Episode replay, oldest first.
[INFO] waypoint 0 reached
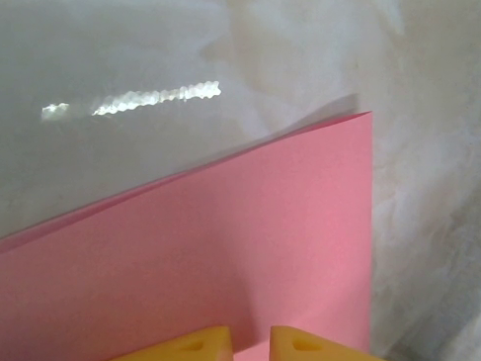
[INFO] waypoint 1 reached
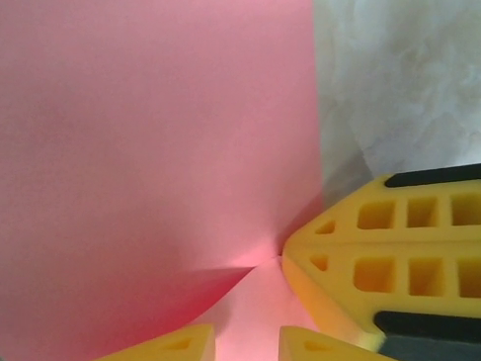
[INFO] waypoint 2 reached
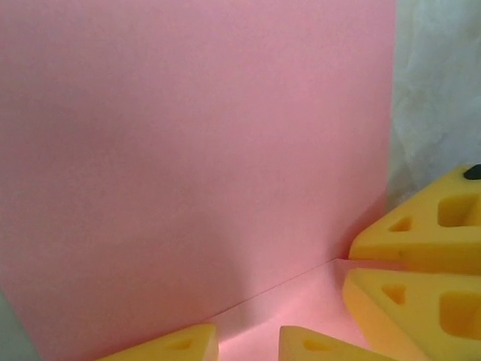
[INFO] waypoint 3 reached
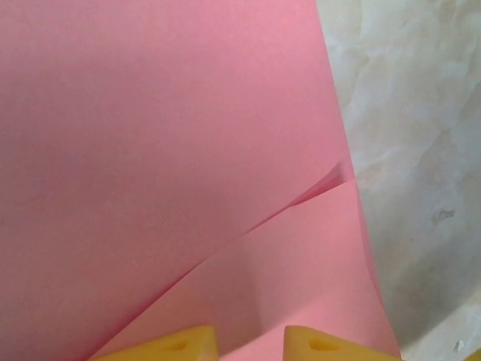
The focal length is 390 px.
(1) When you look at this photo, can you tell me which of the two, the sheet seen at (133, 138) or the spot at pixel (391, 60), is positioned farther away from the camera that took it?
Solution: The spot at pixel (391, 60).
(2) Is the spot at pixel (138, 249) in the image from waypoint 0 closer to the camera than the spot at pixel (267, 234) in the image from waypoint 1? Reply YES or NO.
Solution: YES.
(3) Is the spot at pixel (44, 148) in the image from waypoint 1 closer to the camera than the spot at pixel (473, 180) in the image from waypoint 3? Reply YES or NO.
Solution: YES.
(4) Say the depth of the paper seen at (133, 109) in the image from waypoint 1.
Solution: Around 0.082 meters.
